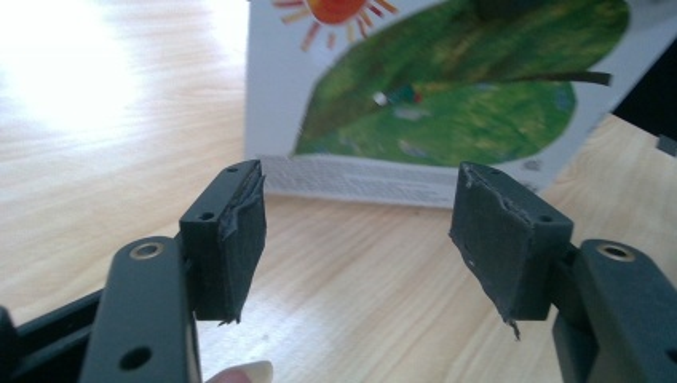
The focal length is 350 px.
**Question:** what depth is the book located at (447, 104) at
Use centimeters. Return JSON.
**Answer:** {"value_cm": 17.5}

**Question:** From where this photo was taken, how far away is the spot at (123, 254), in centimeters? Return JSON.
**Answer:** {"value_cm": 7.0}

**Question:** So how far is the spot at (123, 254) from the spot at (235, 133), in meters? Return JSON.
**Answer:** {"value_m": 0.173}

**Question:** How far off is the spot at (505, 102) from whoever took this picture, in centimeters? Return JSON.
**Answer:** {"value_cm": 17.7}

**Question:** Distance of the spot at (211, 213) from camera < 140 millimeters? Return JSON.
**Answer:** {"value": true}

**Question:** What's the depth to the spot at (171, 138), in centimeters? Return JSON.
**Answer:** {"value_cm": 21.6}

